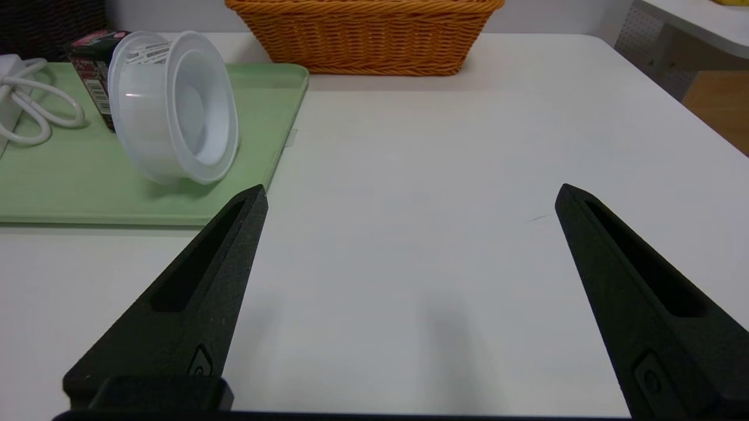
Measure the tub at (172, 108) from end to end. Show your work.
True size ≈ 9.1 cm
Edges: (172, 41), (174, 181)
Apparent size = √((174 - 172)² + (181 - 41)²) = 140 px
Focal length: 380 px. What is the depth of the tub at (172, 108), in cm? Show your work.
Depth = focal length · true size / apparent size = 380 · 9.1 / 140 = 24.7 cm
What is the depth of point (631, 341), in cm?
7.7
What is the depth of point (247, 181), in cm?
30.1
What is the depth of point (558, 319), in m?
0.211
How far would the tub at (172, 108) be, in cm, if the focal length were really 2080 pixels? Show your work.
Depth = focal length · true size / apparent size = 2080 · 9.1 / 140 = 135.2 cm
